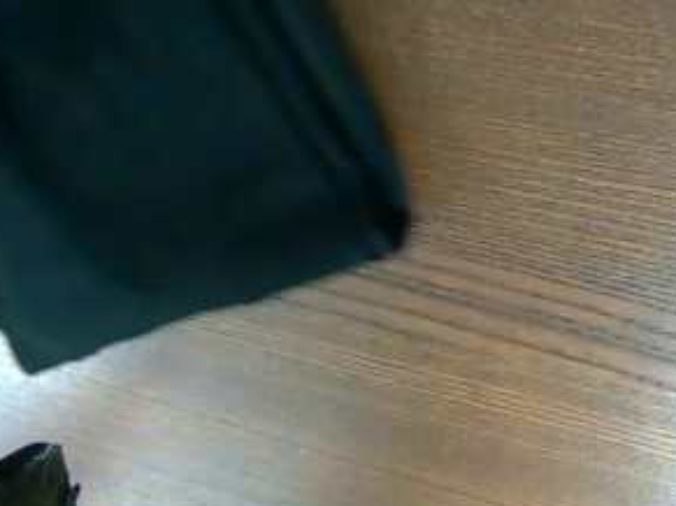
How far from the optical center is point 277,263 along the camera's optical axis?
0.285 meters

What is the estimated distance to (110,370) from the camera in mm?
352

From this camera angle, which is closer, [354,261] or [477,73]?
[477,73]

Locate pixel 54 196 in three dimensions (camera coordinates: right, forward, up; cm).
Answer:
(-11.1, 31.3, 2.3)

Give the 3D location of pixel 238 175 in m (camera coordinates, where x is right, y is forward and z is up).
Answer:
(-0.035, 0.276, 0.028)

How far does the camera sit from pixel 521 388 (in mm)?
269

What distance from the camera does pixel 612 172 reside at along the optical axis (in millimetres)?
223

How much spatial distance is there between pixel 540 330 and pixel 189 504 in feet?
0.662

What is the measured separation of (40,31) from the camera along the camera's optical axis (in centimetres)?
28.1

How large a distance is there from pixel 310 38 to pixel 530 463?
0.173 meters

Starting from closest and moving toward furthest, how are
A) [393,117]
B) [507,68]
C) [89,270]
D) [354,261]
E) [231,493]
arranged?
[507,68] → [393,117] → [354,261] → [89,270] → [231,493]

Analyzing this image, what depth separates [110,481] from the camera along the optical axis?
387 mm

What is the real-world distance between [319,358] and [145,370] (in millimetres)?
88

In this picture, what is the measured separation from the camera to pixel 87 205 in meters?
0.310

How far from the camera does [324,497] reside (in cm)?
33.2

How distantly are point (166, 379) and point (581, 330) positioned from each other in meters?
0.182

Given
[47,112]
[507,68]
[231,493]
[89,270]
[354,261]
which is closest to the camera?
[507,68]

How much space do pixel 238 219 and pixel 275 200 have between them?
19 mm

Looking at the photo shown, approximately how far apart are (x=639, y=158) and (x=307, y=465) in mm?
191

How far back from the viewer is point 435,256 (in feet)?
0.853

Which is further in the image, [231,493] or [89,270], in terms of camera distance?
[231,493]

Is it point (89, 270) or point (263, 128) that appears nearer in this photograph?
point (263, 128)

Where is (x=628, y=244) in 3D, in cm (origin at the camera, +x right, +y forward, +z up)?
(9.2, 23.0, 0.2)
